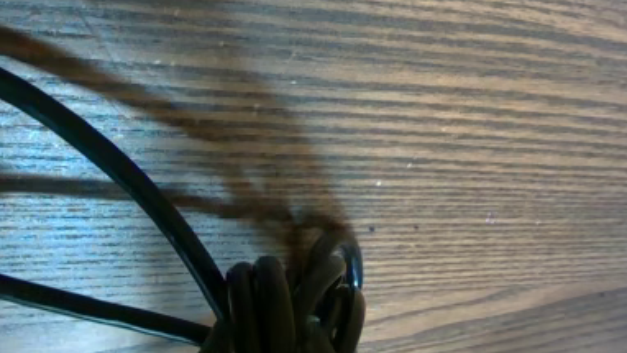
The surface at [338, 4] has a depth from the camera of 10.8 cm.
The surface at [61, 340] has a depth from the camera of 14.2 cm.
The surface at [389, 289] has a depth from the camera of 17.0 cm.
The surface at [51, 161] has a depth from the camera of 10.9 cm.
The surface at [430, 293] has a depth from the camera of 17.8 cm.
